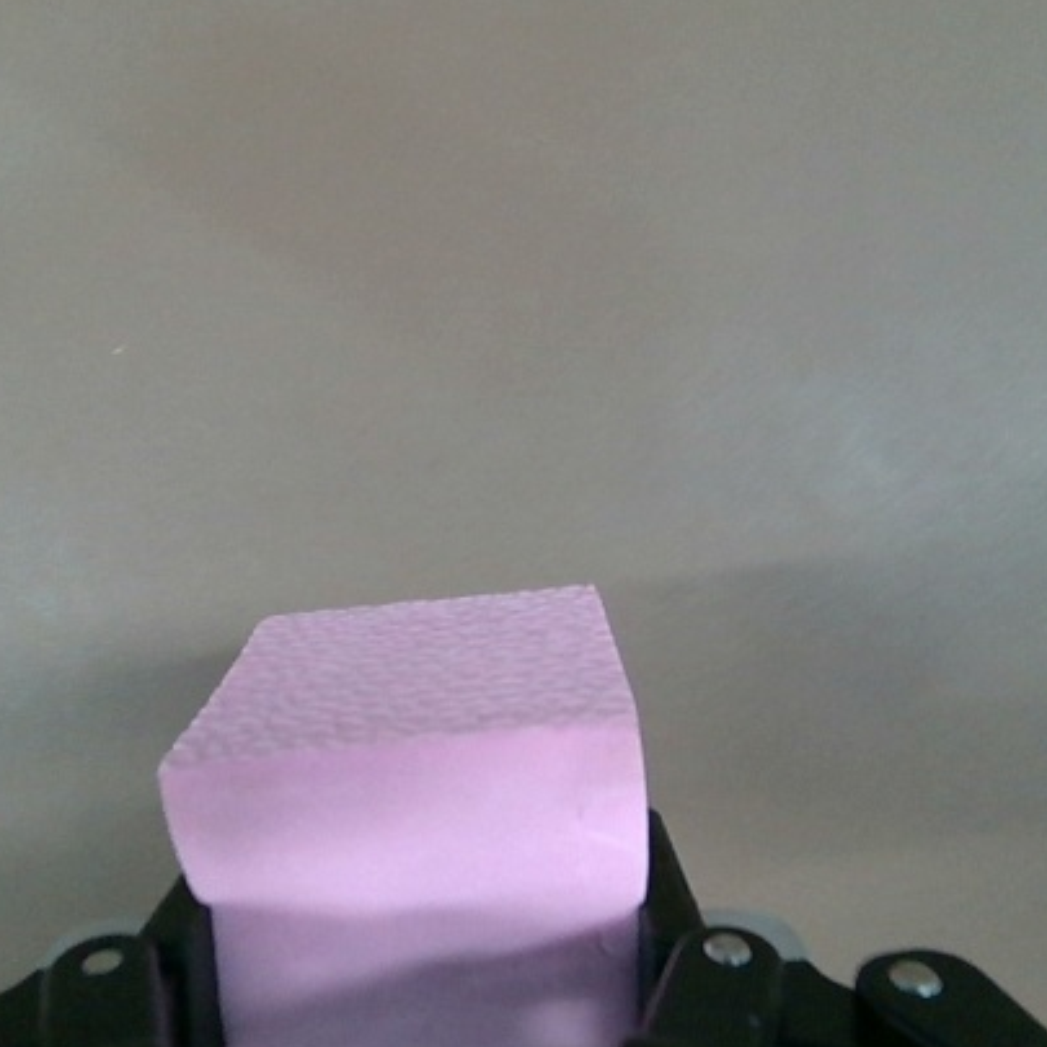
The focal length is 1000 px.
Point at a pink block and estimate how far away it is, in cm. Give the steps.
Location: (407, 784)
Edge pixels: (190, 879), (646, 837)
Size in the image = √((646 - 190)² + (879 - 837)²) = 458 px
Physical size ≈ 5.6 cm
Distance = focal length × physical size / size in the image = 1000 × 5.6 / 458 = 12.2 cm
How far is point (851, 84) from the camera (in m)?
0.300
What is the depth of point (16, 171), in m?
0.313
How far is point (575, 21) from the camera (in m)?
0.307
